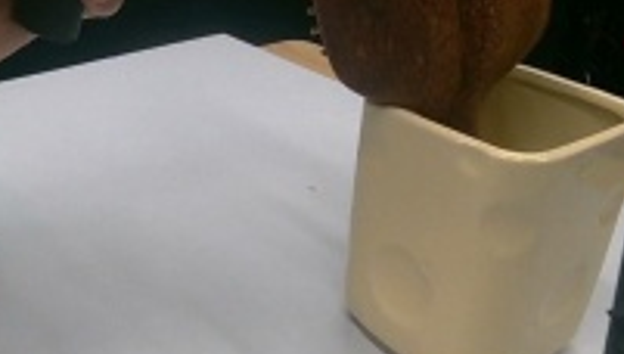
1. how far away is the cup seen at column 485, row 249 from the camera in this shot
Roughly 234 mm.
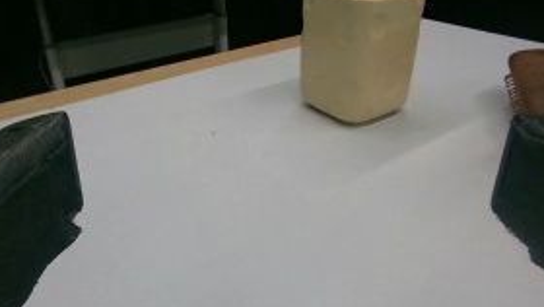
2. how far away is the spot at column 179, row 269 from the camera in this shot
Roughly 231 mm.
